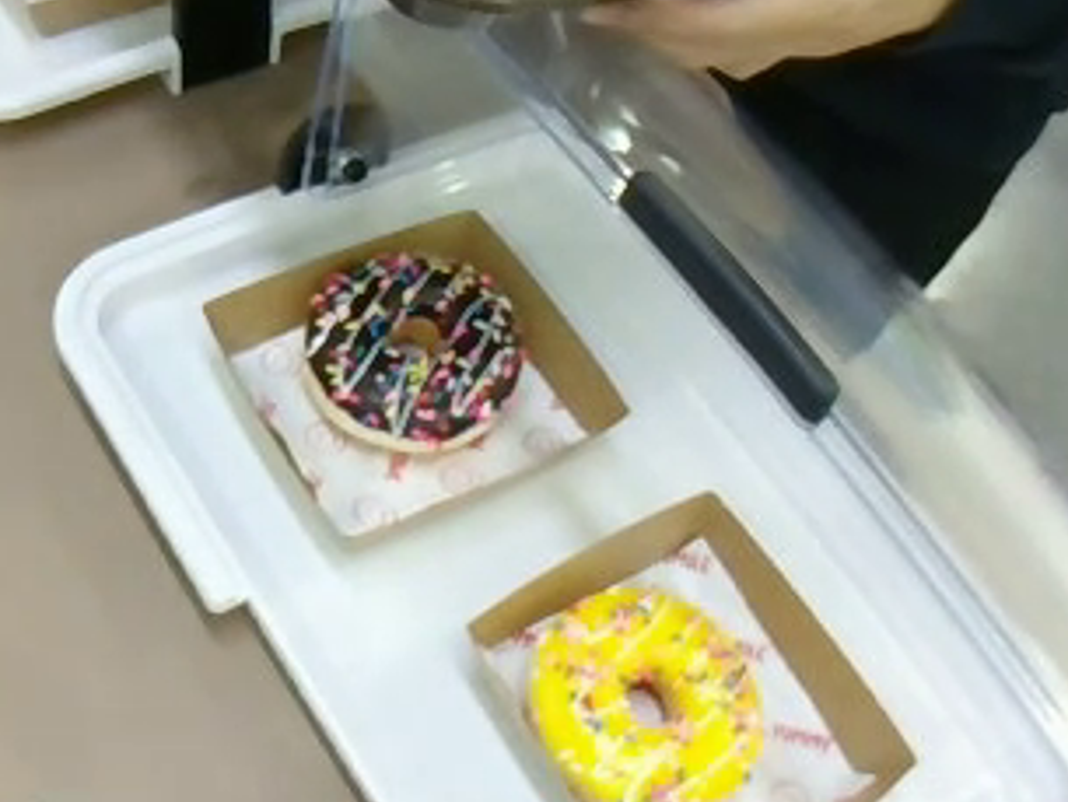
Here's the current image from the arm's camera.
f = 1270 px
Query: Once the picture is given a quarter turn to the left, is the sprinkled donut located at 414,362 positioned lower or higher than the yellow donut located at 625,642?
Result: lower
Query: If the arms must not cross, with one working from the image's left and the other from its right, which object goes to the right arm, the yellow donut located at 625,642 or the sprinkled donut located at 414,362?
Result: the yellow donut
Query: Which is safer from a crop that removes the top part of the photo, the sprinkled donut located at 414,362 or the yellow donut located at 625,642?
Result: the yellow donut
